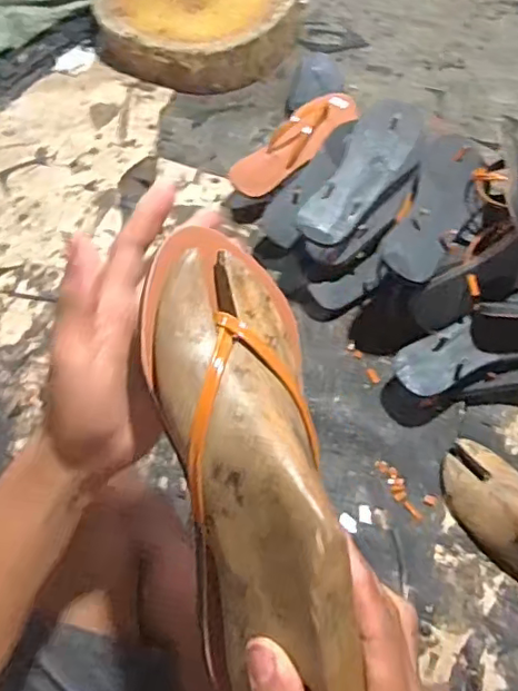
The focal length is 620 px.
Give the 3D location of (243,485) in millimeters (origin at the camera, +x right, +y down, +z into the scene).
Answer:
(-6, 66, 305)

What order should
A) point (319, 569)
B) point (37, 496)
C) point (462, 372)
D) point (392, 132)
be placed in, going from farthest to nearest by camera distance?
point (392, 132) > point (462, 372) > point (37, 496) > point (319, 569)

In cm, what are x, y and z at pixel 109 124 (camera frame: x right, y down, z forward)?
(-25.0, -37.5, 103.4)

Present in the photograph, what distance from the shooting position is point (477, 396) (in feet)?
2.42

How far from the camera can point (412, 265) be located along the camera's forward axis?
0.70m

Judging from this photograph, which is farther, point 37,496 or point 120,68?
point 120,68

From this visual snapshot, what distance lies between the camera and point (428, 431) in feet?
2.47

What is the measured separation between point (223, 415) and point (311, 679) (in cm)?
12.4

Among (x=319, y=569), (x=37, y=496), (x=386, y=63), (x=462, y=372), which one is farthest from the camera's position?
(x=386, y=63)

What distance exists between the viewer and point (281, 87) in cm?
103.4

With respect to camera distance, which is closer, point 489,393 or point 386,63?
point 489,393

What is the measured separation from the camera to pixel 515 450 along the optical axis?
28.52 inches

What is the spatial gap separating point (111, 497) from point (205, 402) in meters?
0.25

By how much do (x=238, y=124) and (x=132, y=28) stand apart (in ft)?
0.83

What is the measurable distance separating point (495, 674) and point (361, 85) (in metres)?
0.90

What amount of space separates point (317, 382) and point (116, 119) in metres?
0.59

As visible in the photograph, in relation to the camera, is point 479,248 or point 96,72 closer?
point 479,248

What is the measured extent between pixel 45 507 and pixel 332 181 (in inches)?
21.99

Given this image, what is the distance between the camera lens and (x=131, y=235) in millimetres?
373

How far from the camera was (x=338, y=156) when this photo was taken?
82.1cm

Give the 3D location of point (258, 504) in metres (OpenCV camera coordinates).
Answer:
(0.001, 0.073, 0.300)

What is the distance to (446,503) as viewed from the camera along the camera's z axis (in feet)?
2.32

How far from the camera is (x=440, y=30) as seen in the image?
1.11 m
